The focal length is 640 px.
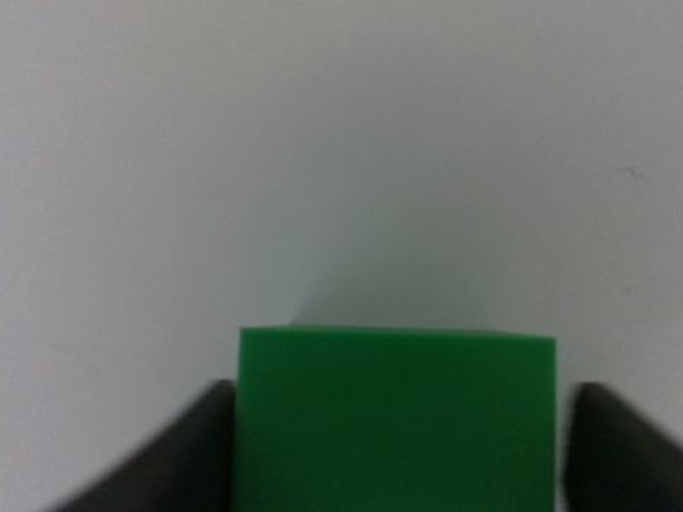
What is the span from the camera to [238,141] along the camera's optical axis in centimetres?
15.8

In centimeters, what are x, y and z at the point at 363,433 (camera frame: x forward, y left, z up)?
(10.2, -0.4, -2.8)

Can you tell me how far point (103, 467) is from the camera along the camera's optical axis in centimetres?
14.9

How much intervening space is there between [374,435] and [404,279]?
0.056 meters

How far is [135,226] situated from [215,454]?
7.8cm

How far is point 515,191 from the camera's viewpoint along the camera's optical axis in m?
0.153

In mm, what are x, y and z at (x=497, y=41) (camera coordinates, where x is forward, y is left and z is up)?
(158, -38, 53)

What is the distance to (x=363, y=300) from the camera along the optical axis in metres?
0.151

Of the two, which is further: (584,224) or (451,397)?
(584,224)

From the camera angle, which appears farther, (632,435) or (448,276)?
(448,276)

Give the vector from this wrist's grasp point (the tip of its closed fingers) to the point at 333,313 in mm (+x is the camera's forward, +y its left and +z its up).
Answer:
(33, 13, 19)

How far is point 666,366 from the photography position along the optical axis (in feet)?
0.481

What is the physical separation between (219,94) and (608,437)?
0.381 ft

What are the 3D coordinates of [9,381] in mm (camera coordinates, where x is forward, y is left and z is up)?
(153, 77, -29)

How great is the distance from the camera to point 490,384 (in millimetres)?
103

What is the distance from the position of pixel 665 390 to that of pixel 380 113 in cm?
9.3

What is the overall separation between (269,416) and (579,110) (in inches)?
4.18

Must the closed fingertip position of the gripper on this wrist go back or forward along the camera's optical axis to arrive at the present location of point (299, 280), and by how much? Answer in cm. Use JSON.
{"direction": "forward", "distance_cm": 3.4}

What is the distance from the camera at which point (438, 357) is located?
0.103 m

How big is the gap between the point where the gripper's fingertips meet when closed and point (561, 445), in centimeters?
4.0

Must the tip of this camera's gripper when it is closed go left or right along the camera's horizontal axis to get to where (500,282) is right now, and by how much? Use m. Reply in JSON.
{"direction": "right", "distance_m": 0.026}

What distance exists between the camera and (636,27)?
0.157m

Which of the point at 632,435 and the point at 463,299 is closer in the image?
the point at 632,435

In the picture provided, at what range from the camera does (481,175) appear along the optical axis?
154 millimetres

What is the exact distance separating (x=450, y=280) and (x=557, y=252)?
2.6 cm
